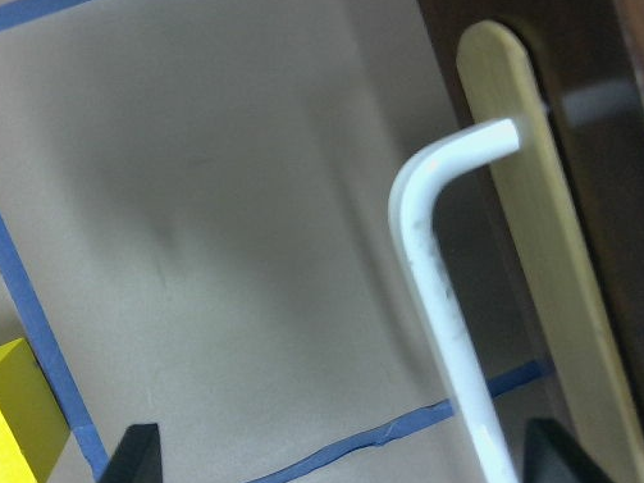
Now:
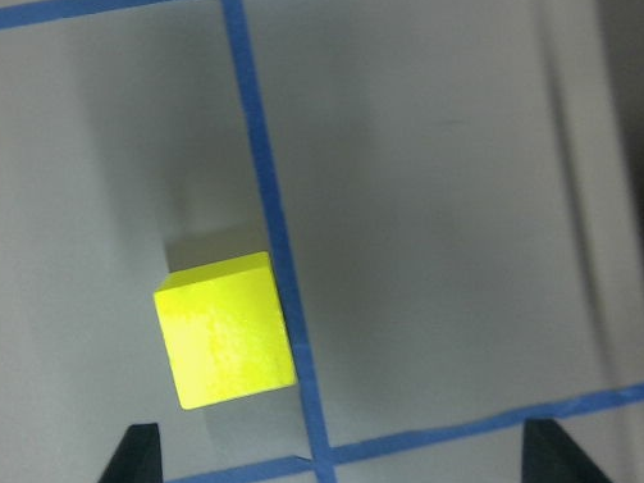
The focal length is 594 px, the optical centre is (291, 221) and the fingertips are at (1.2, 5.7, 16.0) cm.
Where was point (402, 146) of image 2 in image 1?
[153, 196]
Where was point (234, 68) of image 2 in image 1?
out of view
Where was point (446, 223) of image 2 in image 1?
[218, 269]
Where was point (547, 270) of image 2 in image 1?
[338, 297]
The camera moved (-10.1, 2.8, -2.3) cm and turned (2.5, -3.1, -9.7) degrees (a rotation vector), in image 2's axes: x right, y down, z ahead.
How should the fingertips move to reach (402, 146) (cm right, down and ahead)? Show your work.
Same point in image 1: (153, 196)
Lens distortion: small
With the camera's turn undone = (153, 196) rotated by (-2.5, 3.1, 9.7) degrees = (190, 202)
Disparity in x = 190 - 402 = -212 px
Pixels from centre = 190 - 291 = -101 px
Depth = (focal length × move right - pixels from centre × move ahead) / disparity = (594 × (-10.1) - (-101) × (-2.3)) / (-212) = (-5999.4 - 232.3) / (-212) = -6231.7 / (-212) = 29.4 cm
Right of the camera = (x - centre x) × depth / focal length = (402 - 291) × 29.4 / 594 = 5.5 cm
Down from the camera = (y - centre y) × depth / focal length = (146 - 221) × 29.4 / 594 = -3.7 cm
Offset = (right, down, depth) - fingertips = (5.5, -3.7, 29.4) - (1.2, 5.7, 16.0) = (4.3, -9.4, 13.4) cm
Between the fingers? no
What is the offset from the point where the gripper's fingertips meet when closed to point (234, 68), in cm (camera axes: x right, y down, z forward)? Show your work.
Same point in image 1: out of view, so can't triangulate
Estimated depth ≈ 28.7 cm
Right of the camera = (x - centre x) × depth / focal length = (234 - 291) × 28.7 / 594 = -2.8 cm
Down from the camera = (y - centre y) × depth / focal length = (68 - 221) × 28.7 / 594 = -7.4 cm
Offset = (right, down, depth) - fingertips = (-2.8, -7.4, 28.7) - (1.2, 5.7, 16.0) = (-4.0, -13.1, 12.7) cm
Between the fingers? no
